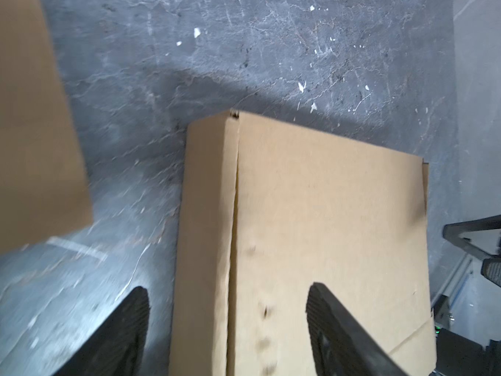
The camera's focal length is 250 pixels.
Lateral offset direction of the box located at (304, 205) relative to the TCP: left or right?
I'm going with right.

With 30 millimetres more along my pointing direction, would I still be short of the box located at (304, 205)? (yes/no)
Yes.

